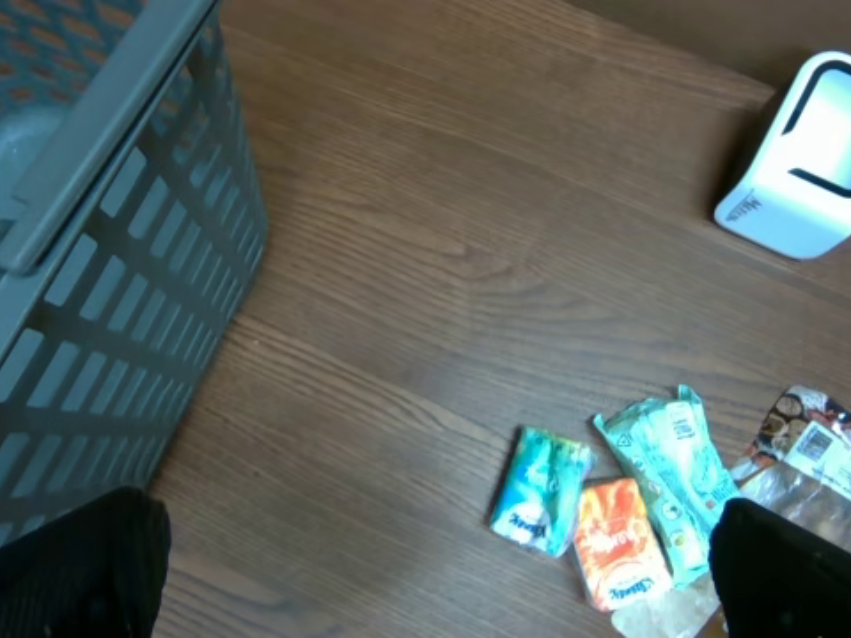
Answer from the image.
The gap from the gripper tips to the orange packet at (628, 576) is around 0.332 metres.
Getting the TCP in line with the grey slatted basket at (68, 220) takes 0.104 metres to the left and 0.026 metres up.
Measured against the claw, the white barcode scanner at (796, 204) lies right.
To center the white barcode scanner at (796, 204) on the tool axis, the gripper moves 0.261 metres to the right and 0.033 metres down.
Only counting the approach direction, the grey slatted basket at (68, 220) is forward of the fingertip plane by 0.088 metres.
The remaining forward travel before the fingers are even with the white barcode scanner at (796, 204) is 0.337 metres.
